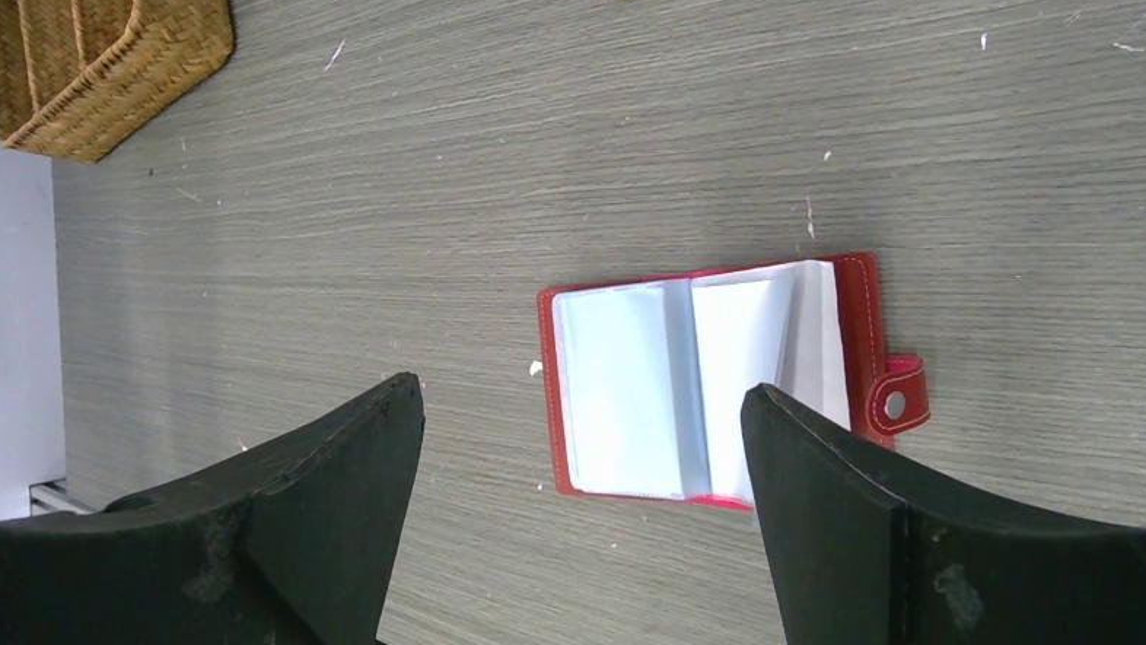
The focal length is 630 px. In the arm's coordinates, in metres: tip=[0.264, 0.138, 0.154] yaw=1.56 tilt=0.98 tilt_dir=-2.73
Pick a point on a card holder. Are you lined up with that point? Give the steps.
Card holder: at (702, 383)
Going straight down, the gripper lands at: (744, 358)
Error right in the image ≈ -0.022 m
Error up in the image ≈ -0.012 m
Image right, in the arm's axes = (cos(yaw), sin(yaw)) = (cos(1.56), sin(1.56)) = (0.011, 1.000)
Image up, in the arm's axes = (-sin(yaw), cos(yaw)) = (-1.000, 0.011)
Move = error right × image right + error up × image up = -0.022 × (0.011, 1.000) + (-0.012) × (-1.000, 0.011) = (0.012, -0.022) m
Target = tip + move = (0.264, 0.138) + (0.012, -0.022) = (0.276, 0.116) m
Distance to move = √(0.012² + (-0.022)²) = 0.025 m
Lined up (within 0.02 m)? 0.025 ≥ 0.02, so no
